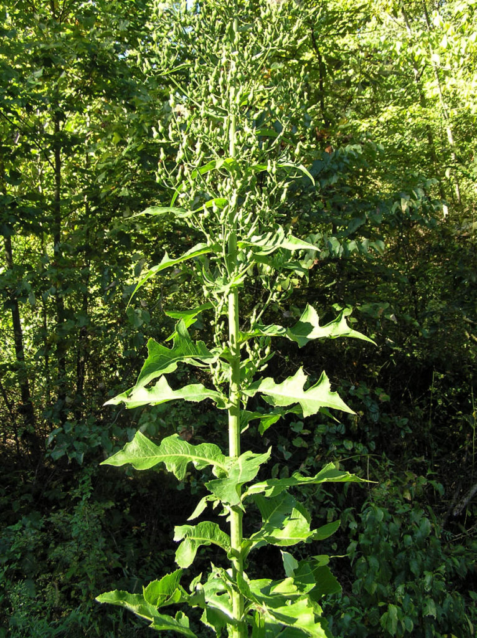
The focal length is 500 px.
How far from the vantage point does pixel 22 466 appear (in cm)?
420

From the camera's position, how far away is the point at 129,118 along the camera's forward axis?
337 centimetres

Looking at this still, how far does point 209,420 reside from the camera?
4.05m

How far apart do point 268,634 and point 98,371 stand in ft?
9.98

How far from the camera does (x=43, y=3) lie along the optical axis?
4395mm

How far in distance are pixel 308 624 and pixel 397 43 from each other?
5973 millimetres

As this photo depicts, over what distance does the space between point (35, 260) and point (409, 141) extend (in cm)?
636

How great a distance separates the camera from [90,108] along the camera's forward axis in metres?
4.96

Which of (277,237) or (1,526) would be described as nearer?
(277,237)

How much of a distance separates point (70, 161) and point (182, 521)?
11.3ft

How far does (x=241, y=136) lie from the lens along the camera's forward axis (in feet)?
5.51

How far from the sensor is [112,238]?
3740 millimetres

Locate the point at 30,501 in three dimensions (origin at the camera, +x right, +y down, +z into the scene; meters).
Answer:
(-1.58, 1.38, 3.79)

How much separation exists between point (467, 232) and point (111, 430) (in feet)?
11.3

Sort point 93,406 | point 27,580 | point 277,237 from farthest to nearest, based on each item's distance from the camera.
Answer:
1. point 93,406
2. point 27,580
3. point 277,237

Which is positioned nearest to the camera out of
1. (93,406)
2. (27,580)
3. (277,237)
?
(277,237)

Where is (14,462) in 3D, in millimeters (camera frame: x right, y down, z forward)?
(-1890, 1212, 4219)

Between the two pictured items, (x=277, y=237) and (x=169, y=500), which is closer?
(x=277, y=237)

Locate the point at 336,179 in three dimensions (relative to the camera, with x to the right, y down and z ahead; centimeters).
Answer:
(66, -94, 338)

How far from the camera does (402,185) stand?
156 inches

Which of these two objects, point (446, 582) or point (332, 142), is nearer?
point (446, 582)

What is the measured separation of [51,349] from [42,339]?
0.11 m

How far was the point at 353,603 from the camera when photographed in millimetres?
3230
